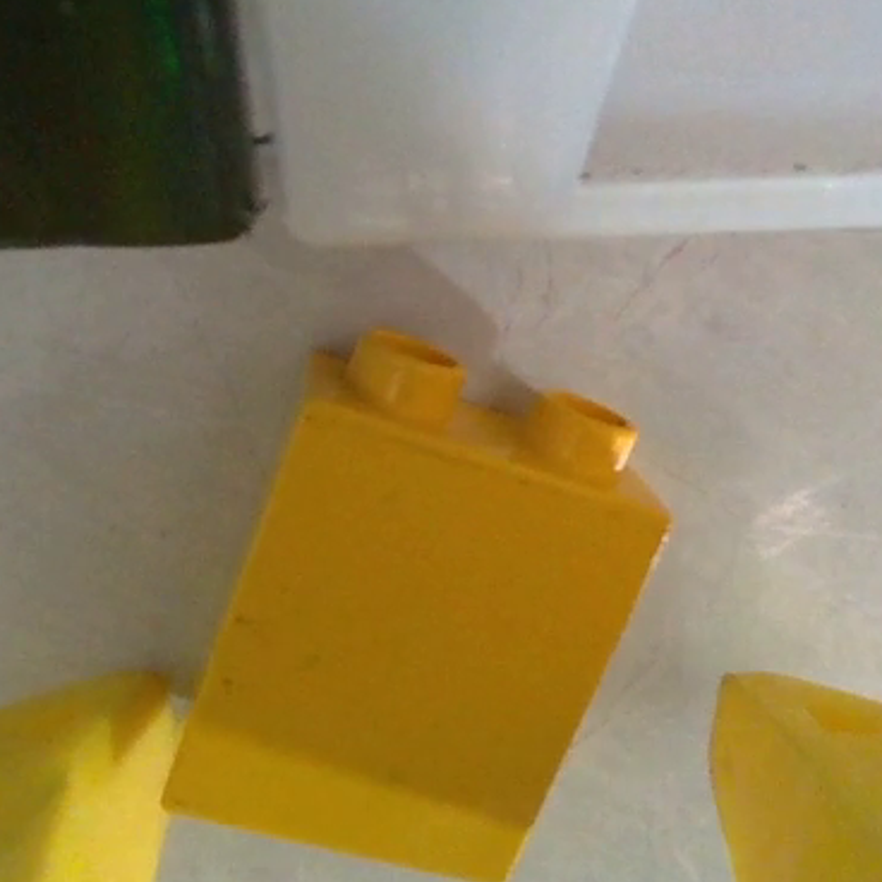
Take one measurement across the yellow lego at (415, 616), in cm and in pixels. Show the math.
True size ≈ 3.0 cm
Opposite edges: (247, 558), (598, 680)
Size in pixels = √((598 - 247)² + (680 - 558)²) = 372 px
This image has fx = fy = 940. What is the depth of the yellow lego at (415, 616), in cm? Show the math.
Depth = focal length · true size / size in pixels = 940 · 3.0 / 372 = 7.6 cm
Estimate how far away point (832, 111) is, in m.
0.084
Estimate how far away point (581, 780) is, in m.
0.099
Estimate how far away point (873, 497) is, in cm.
9.4
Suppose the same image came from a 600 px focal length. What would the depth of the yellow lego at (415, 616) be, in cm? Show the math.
Depth = focal length · true size / size in pixels = 600 · 3.0 / 372 = 4.8 cm
